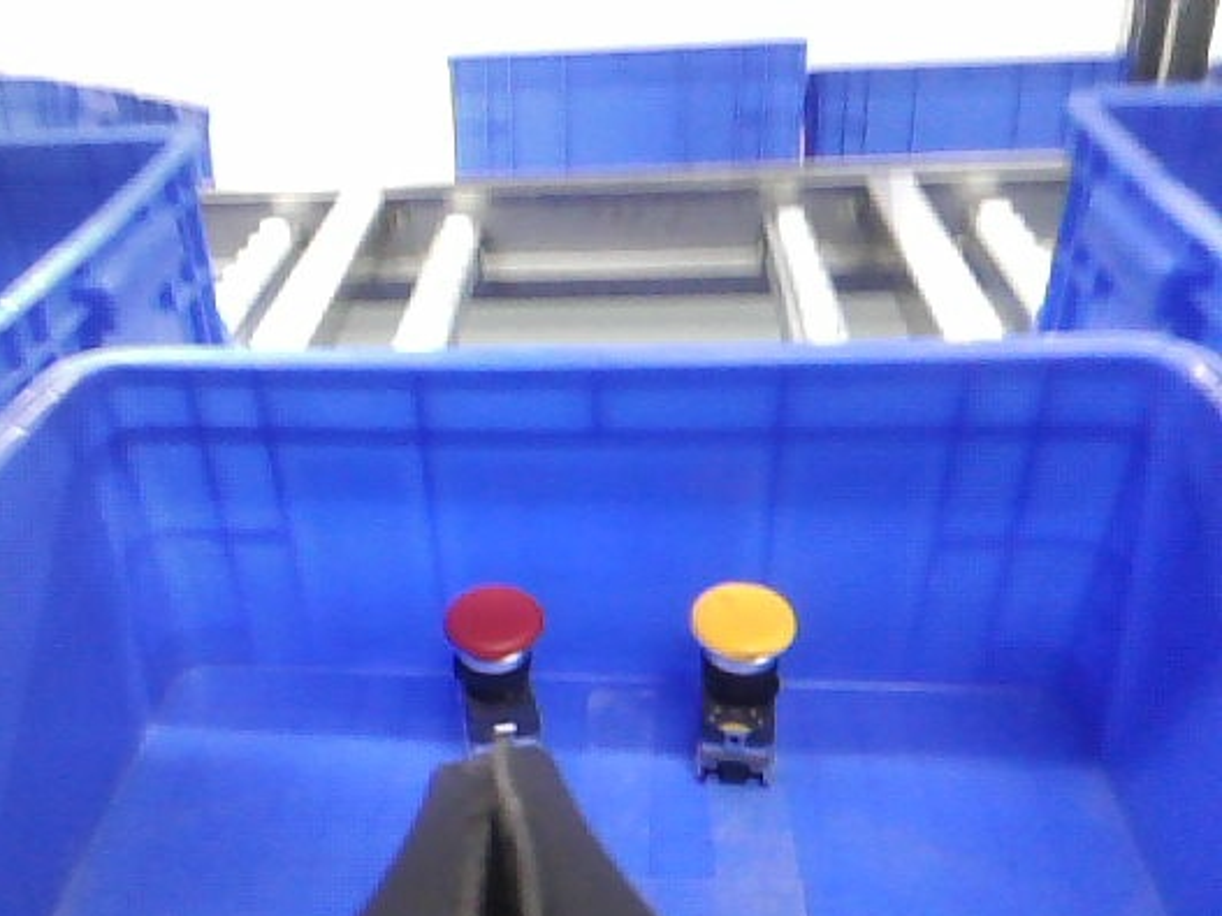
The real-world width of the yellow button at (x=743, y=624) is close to 1.4in.
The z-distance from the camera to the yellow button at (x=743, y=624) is 15.3in.
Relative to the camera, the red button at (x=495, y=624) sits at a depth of 15.6in.
